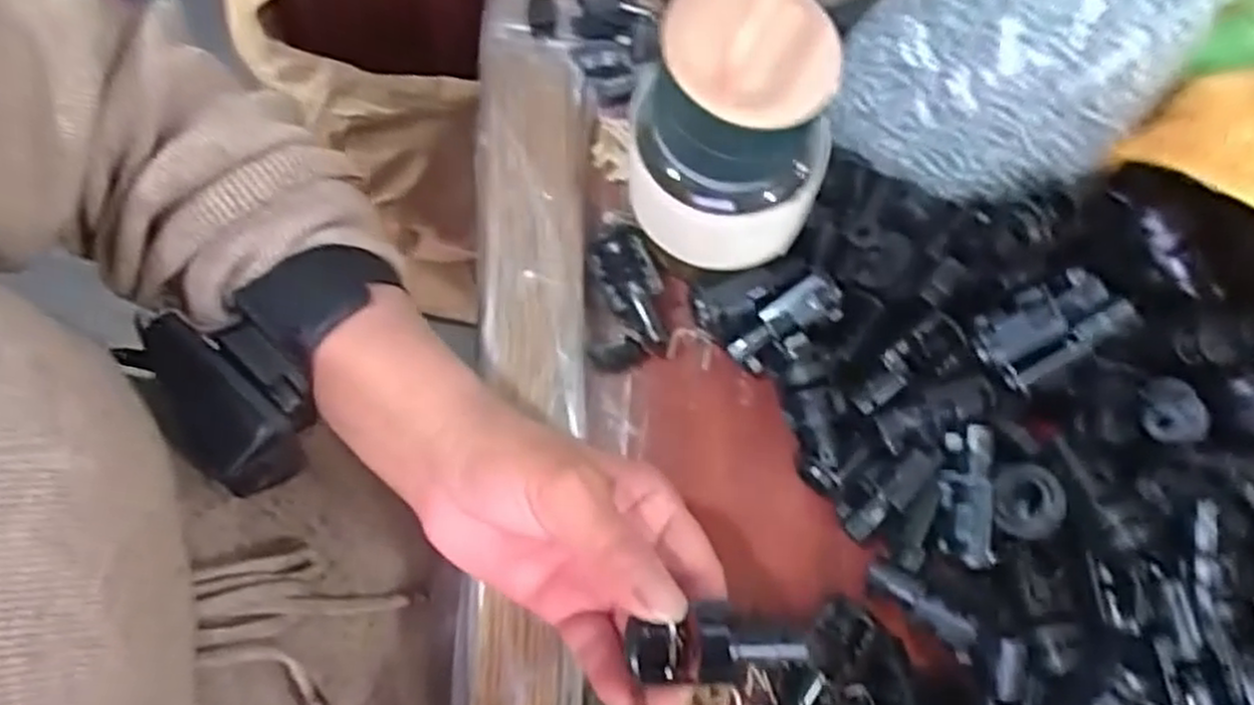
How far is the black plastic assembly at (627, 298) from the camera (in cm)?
34.2
